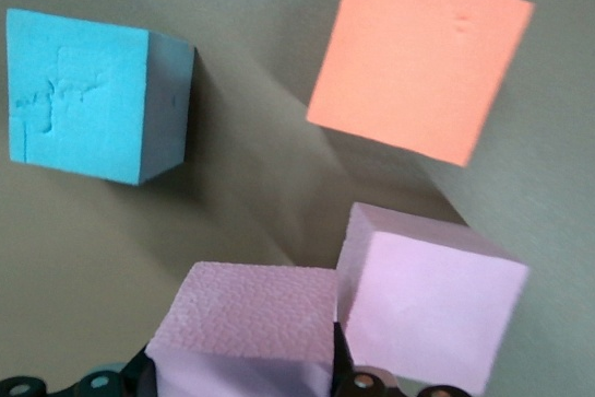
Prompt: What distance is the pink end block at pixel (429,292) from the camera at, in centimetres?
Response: About 17.1 cm from the camera.

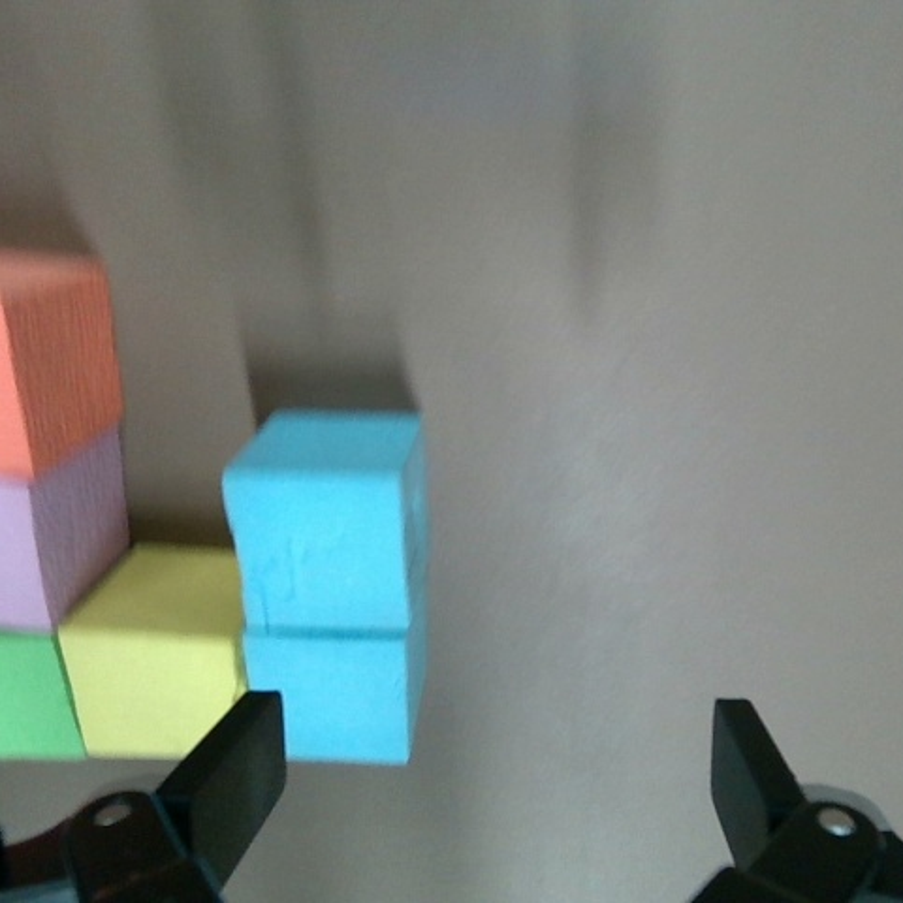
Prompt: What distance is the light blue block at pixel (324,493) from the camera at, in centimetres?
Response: About 23.3 cm from the camera.

